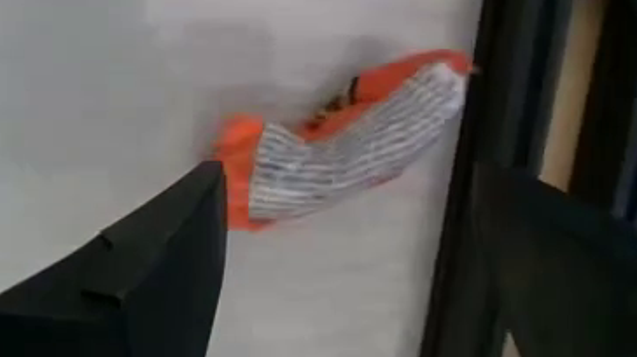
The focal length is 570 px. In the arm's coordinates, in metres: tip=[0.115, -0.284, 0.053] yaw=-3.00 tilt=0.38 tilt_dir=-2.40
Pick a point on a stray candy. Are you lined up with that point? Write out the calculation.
Stray candy: pixel (342, 140)
Where the gripper would land: (290, 143)
Error right in the image ≈ 0.014 m
Error up in the image ≈ 0.000 m
Image right, in the arm's axes = (cos(yaw), sin(yaw)) = (cos(-3.00), sin(-3.00)) = (-0.990, -0.141)
Image up, in the arm's axes = (-sin(yaw), cos(yaw)) = (0.141, -0.990)
Move = error right * image right + error up * image up = 0.014 * (-0.990, -0.141) + 0.000 * (0.141, -0.990) = (-0.014, -0.002) m
Target = tip + move = (0.115, -0.284) + (-0.014, -0.002) = (0.101, -0.286) m
Distance to move = sqrt((-0.014)^2 + (-0.002)^2) = 0.014 m
Lined up (within 0.02 m)? 0.014 < 0.02, so yes
